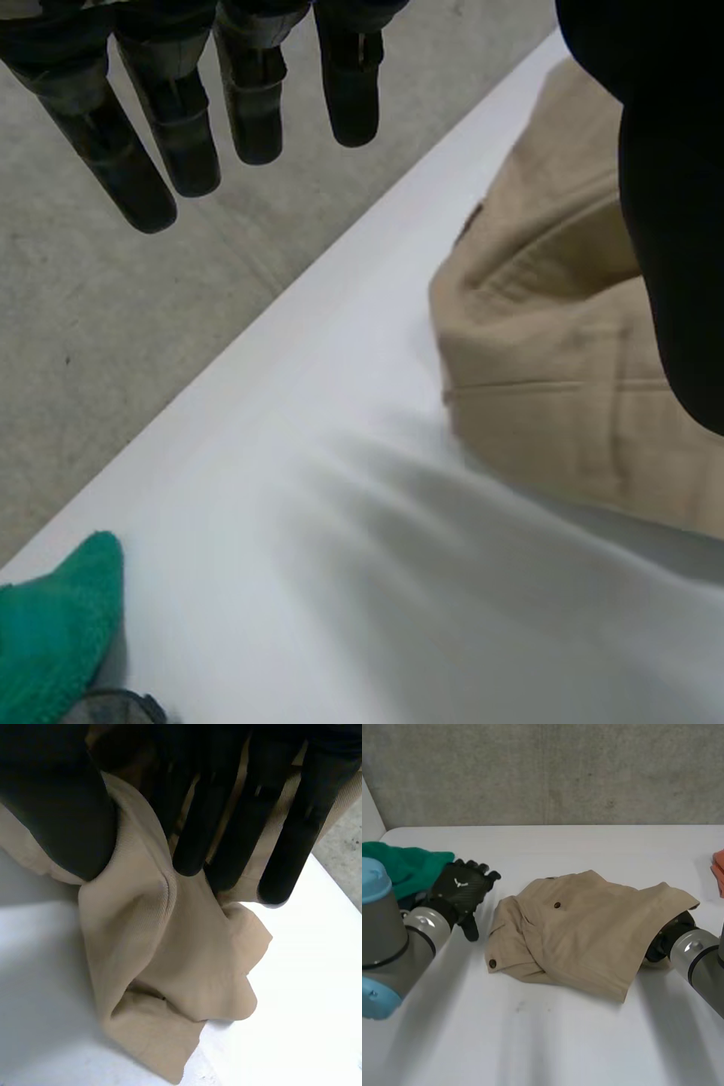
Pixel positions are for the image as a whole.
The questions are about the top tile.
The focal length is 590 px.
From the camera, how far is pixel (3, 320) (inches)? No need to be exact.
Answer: 20
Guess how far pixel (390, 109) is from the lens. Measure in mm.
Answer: 700
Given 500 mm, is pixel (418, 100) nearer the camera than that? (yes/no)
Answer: no
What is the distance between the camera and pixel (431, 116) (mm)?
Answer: 735
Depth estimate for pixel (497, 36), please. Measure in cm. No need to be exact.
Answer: 77
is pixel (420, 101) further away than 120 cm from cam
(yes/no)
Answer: no
